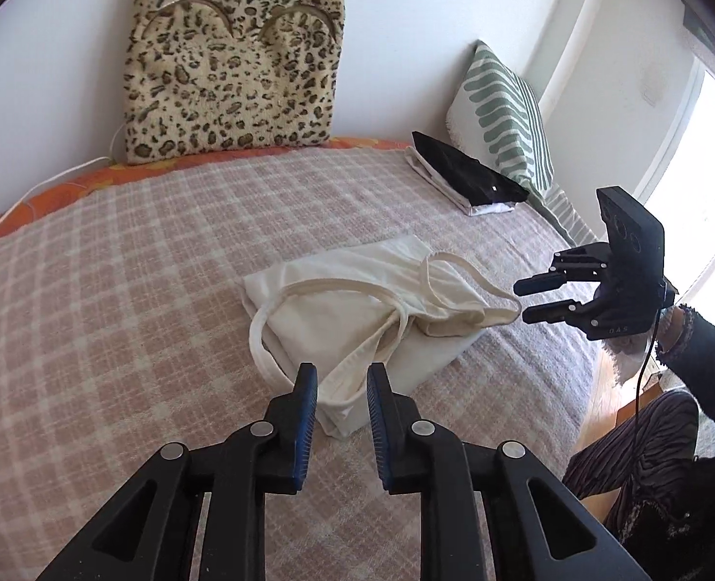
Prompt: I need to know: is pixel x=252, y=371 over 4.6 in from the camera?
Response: Yes.

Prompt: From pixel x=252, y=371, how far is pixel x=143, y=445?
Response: 3.7 in.

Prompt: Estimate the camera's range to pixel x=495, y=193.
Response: 20.6 in.

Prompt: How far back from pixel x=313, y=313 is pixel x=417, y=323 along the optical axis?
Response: 1.5 in.

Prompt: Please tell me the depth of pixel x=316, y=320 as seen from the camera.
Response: 7.7 in.

